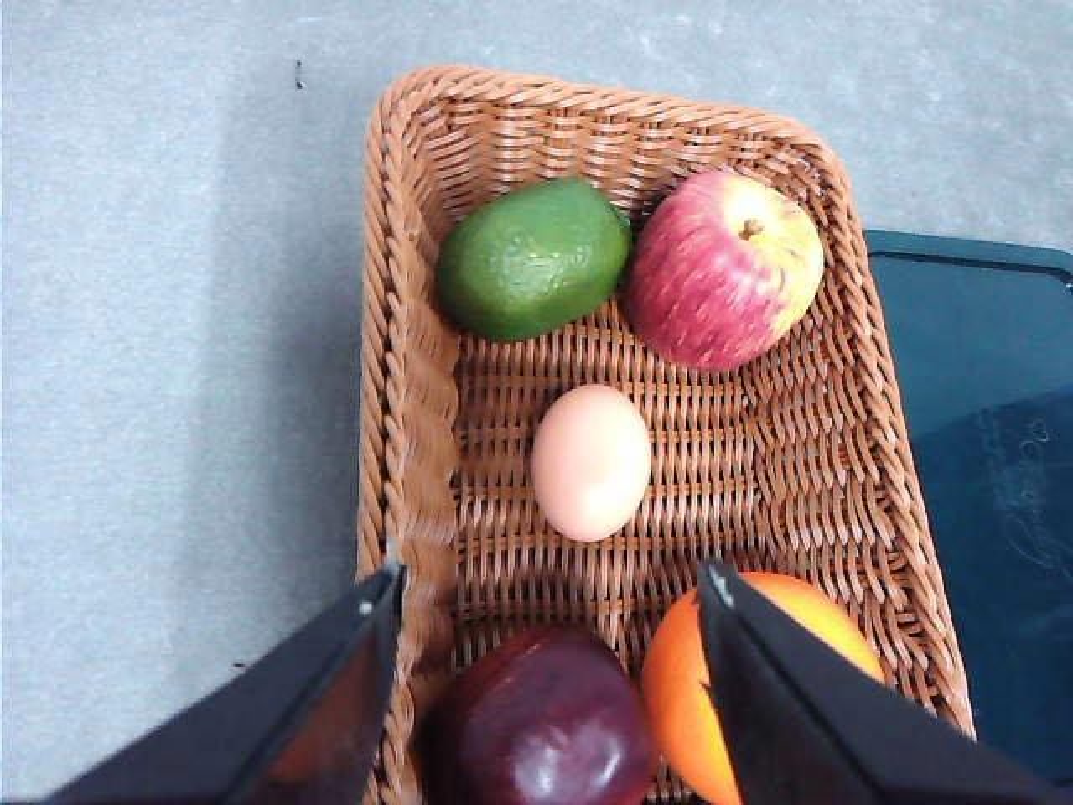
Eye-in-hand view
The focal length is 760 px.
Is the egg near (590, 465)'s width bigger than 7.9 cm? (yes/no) no
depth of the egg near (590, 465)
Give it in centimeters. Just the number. 26.7
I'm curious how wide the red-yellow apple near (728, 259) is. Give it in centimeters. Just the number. 6.8
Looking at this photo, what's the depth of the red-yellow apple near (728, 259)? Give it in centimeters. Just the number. 27.1
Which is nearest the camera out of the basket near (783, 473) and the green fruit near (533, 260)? green fruit
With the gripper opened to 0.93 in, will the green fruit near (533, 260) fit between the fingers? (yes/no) no
